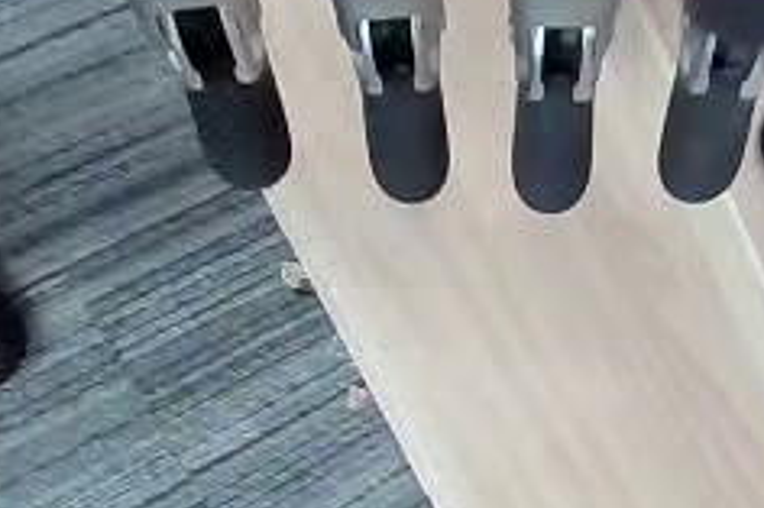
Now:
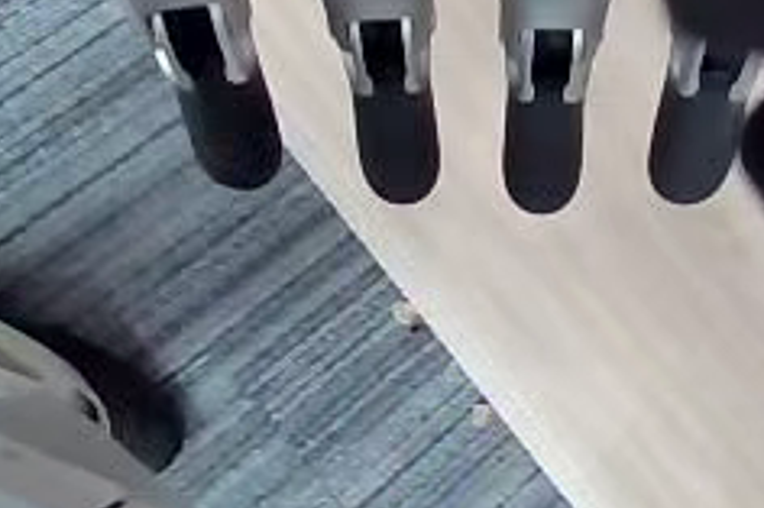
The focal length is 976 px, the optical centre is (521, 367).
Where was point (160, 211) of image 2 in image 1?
[42, 114]
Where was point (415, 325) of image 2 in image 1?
[302, 289]
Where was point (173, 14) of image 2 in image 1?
on the gripper
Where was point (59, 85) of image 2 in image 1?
out of view
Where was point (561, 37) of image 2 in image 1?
on the gripper
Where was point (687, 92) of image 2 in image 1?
on the gripper
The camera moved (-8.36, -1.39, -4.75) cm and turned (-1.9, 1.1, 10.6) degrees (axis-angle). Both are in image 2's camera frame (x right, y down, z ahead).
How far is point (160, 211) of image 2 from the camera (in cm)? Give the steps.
In image 1: (42, 114)
Lens distortion: small
Corrected for the turn = (42, 114) rotated by (1.9, -1.1, -10.6) degrees = (-27, 173)
Disparity in x = -27 - 160 = -187 px
Pixels from centre = -27 - 521 = -548 px
Depth = (focal length * move right - pixels from centre * move ahead) / disparity = (976 * (-8.36) - (-548) * (-4.75)) / (-187) = (-8159.36 - 2603) / (-187) = -10762.36 / (-187) = 57.6 cm
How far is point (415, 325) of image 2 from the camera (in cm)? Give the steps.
In image 1: (302, 289)
Lens distortion: small
Corrected for the turn = (302, 289) rotated by (1.9, -1.1, -10.6) degrees = (268, 300)
Disparity in x = 268 - 415 = -147 px
Pixels from centre = 268 - 521 = -253 px
Depth = (focal length * move right - pixels from centre * move ahead) / disparity = (976 * (-8.36) - (-253) * (-4.75)) / (-147) = (-8159.36 - 1201.75) / (-147) = -9361.11 / (-147) = 63.7 cm
